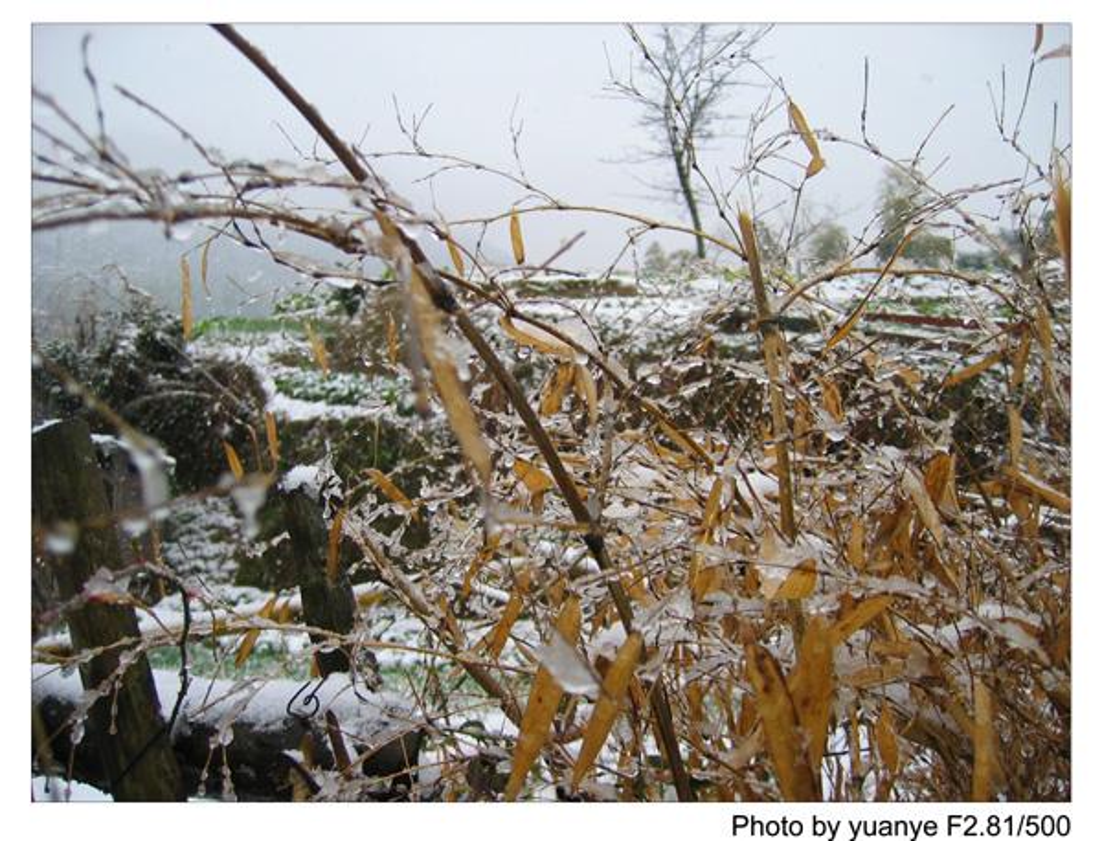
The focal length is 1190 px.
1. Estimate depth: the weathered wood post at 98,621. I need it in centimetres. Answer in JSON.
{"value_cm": 247}
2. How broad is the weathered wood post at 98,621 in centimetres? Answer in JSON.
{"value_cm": 13}
